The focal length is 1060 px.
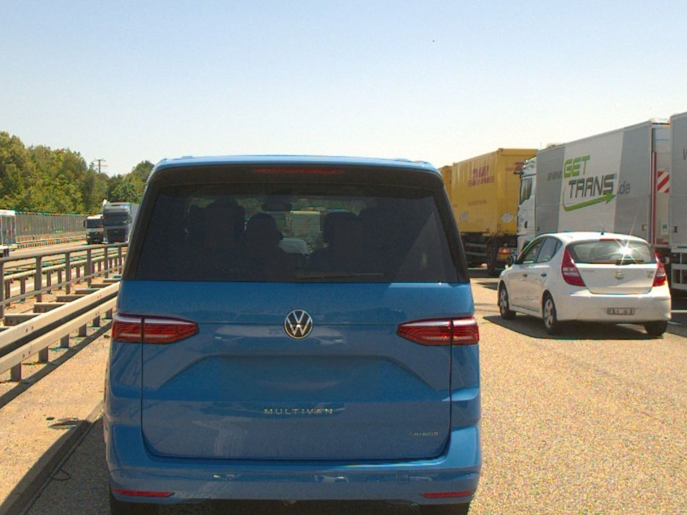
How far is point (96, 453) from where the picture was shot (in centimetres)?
720

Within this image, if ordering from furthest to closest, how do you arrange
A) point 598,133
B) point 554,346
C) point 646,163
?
point 598,133 > point 646,163 > point 554,346

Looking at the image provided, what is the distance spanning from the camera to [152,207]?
4.85 m

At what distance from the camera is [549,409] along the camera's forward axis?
9.28 m

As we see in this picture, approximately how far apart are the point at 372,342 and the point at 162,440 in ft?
3.41

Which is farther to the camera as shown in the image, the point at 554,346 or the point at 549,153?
the point at 549,153

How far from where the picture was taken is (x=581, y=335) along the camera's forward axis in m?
15.8

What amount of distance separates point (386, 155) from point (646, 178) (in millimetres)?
17615

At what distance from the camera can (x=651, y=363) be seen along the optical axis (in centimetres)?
1267

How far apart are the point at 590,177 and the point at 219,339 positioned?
21.9 m

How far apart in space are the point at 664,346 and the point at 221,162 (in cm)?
1095

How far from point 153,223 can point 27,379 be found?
551cm

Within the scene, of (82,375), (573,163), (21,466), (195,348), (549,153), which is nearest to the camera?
(195,348)

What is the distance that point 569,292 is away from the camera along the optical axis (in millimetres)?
15564

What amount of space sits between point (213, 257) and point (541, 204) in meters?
25.3

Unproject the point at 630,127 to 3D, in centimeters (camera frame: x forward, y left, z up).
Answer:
(2288, -609, 264)

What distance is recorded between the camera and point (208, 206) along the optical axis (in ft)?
18.9

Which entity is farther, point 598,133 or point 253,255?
point 598,133

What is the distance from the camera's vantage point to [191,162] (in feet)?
15.8

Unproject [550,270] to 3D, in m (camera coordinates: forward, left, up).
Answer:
(16.18, -3.11, -0.19)

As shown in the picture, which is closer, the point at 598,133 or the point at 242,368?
the point at 242,368

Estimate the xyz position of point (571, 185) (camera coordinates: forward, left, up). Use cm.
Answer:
(2674, -567, 172)

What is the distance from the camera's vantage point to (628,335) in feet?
52.2
